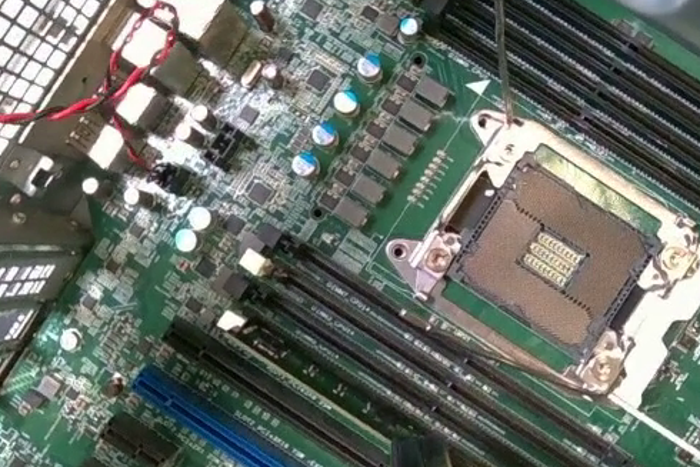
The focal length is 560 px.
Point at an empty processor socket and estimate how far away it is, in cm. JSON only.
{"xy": [543, 254], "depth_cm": 20.3}
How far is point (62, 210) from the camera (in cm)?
20.4
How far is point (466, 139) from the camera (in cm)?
20.4
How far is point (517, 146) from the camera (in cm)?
20.2
